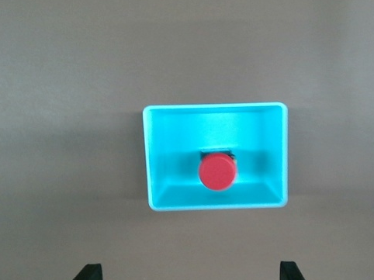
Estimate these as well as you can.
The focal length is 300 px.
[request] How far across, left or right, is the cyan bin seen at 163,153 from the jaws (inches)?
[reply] left 2.0
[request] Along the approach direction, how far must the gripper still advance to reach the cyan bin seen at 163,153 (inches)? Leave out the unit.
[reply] 8.5
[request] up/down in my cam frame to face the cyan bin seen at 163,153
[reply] up
